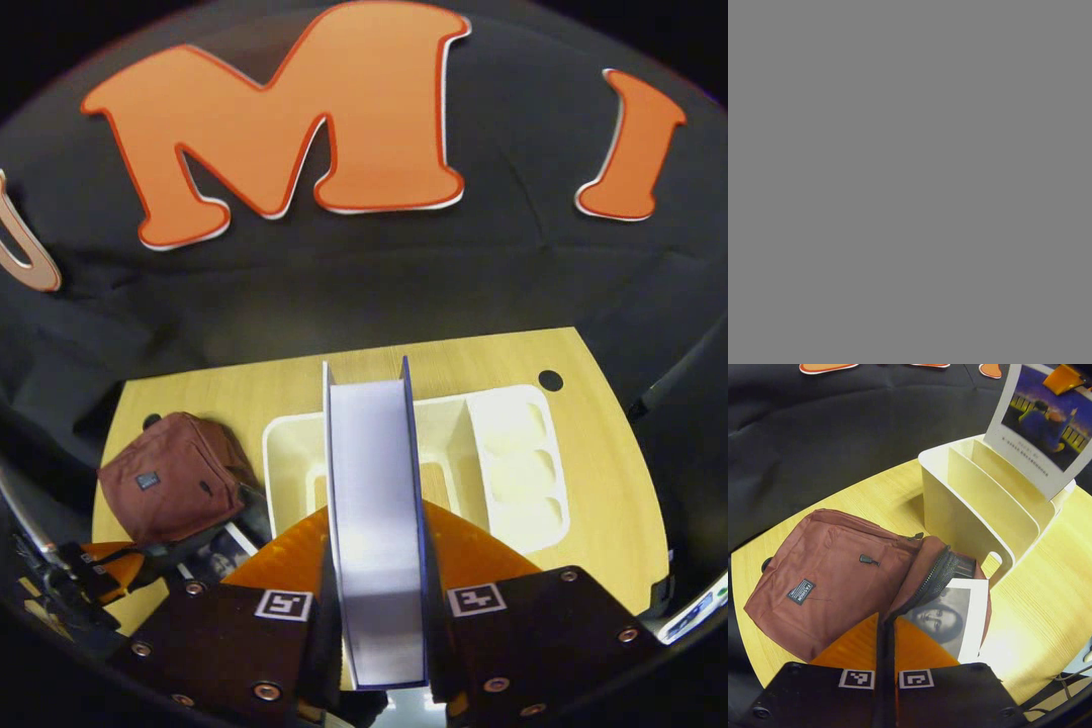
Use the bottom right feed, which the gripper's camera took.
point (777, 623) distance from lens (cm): 23.5
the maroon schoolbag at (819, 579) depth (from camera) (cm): 30.2
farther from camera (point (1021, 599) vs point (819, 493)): point (819, 493)
